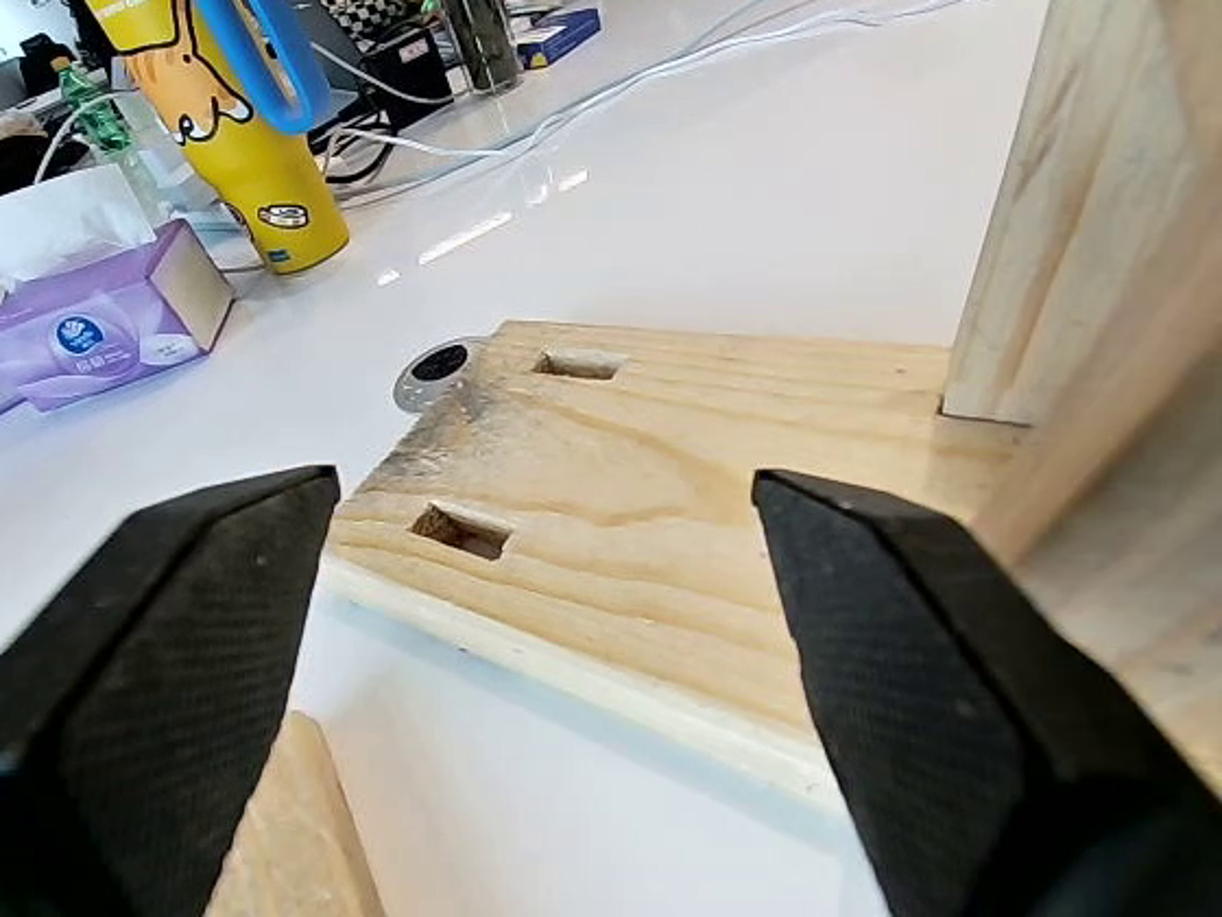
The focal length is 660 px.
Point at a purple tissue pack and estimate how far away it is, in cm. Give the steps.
Position in the image: (103, 326)
Edges: (84, 268), (130, 381)
Size in the image = √((130 − 84)² + (381 − 268)²) = 122 px
True size ≈ 7.2 cm
Distance from the camera = focal length × true size ÷ size in the image = 660 × 7.2 ÷ 122 = 39.0 cm
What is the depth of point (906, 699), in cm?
6.2
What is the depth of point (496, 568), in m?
0.185
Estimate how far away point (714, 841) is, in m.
0.140
